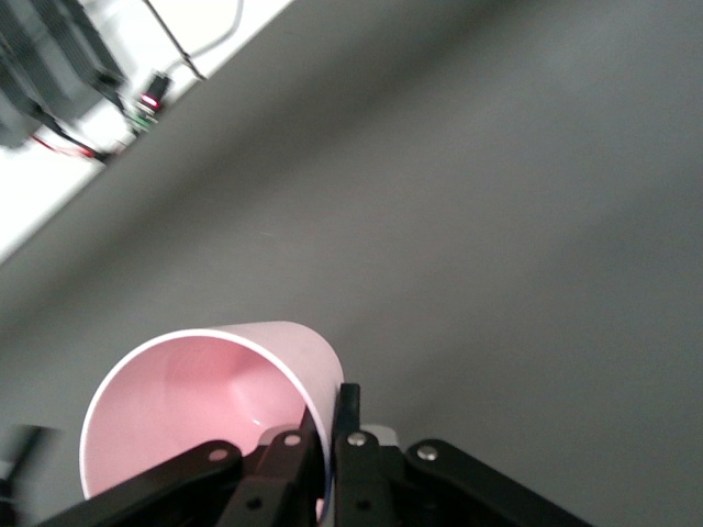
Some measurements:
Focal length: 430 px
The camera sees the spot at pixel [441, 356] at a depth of 61.0 cm.
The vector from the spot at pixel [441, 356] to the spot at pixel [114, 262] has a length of 53.8 cm.
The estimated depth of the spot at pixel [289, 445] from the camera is 11.8 cm.
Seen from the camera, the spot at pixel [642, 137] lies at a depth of 53.5 cm.
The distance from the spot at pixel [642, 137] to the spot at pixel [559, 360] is 30.9 cm.
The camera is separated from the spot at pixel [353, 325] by 62.8 cm.
